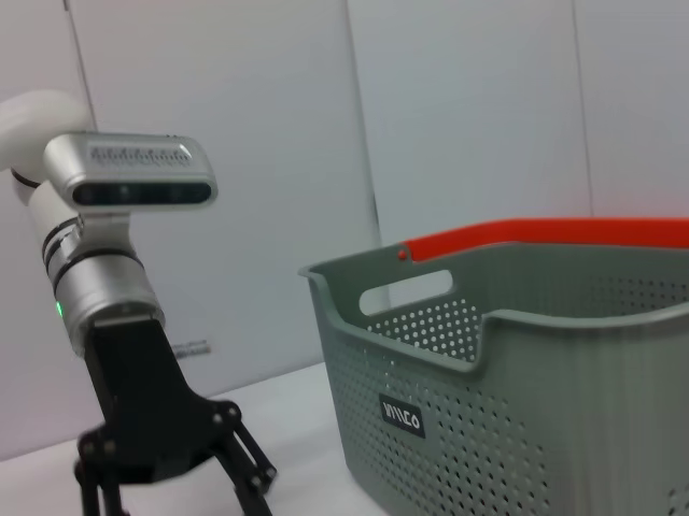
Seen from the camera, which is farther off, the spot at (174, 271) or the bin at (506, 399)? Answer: spot at (174, 271)
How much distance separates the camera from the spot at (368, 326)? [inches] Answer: 25
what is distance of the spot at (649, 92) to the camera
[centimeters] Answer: 57
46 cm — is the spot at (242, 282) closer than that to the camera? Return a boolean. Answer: False
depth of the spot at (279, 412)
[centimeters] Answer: 80
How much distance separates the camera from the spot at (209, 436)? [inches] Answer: 17
